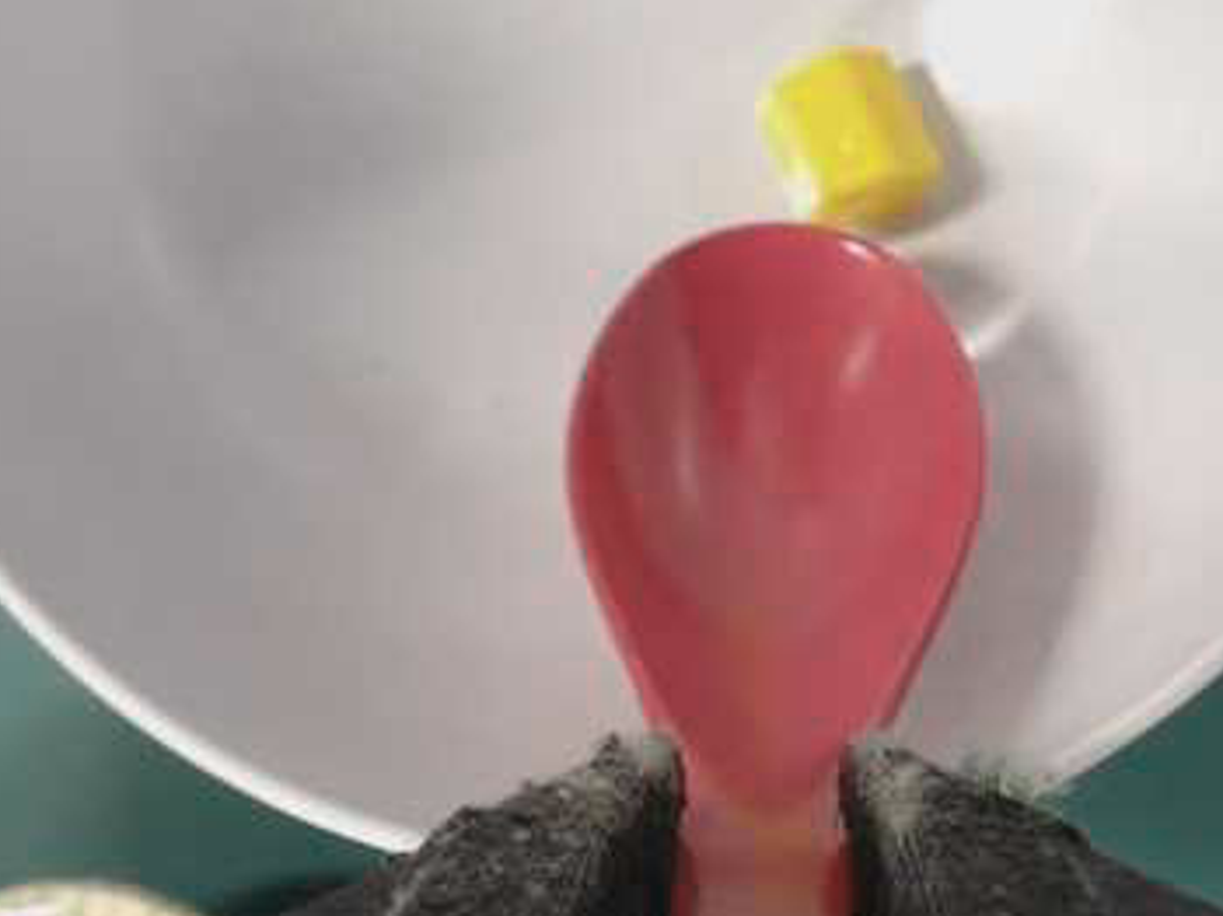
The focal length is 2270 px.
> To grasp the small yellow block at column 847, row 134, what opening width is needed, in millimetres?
15
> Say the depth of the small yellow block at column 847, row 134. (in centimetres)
22.6
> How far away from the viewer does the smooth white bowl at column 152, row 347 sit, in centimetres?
22.2
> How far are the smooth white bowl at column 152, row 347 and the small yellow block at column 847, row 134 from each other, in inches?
2.8
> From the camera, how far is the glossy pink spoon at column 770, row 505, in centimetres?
19.4
